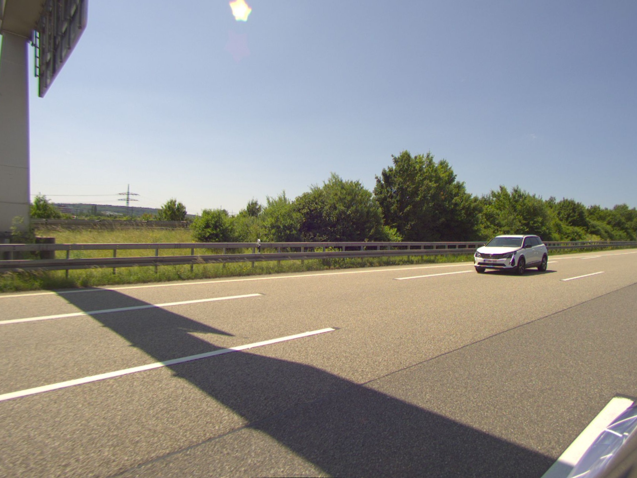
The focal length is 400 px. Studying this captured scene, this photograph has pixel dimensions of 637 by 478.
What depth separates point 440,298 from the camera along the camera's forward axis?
9.72 m

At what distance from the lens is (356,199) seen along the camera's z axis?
23482 mm

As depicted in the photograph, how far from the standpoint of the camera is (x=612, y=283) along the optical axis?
13694 mm

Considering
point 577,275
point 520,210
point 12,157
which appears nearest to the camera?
point 12,157

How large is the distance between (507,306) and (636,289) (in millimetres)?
6086

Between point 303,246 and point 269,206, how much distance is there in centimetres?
510

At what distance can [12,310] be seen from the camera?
7.53 metres

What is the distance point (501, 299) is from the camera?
382 inches

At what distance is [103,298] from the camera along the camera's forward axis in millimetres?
9102

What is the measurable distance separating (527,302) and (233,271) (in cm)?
957

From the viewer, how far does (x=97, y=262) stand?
38.7 feet

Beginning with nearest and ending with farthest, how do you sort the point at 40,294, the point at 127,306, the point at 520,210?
the point at 127,306 → the point at 40,294 → the point at 520,210

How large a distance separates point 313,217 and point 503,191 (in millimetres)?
32294

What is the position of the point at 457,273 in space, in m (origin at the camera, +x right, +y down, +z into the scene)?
(5.72, 1.36, 16.63)

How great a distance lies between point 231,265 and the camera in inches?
638

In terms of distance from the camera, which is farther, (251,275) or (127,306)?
(251,275)

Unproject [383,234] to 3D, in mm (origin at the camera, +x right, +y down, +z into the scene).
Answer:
(4035, -263, 24711)

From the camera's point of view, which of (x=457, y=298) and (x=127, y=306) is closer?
(x=127, y=306)

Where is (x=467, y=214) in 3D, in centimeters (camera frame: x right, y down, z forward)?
(1127, -178, 3052)

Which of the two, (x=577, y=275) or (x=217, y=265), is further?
(x=577, y=275)

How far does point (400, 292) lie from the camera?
35.0 ft

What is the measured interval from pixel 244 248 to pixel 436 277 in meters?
8.95

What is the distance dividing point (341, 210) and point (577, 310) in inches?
569
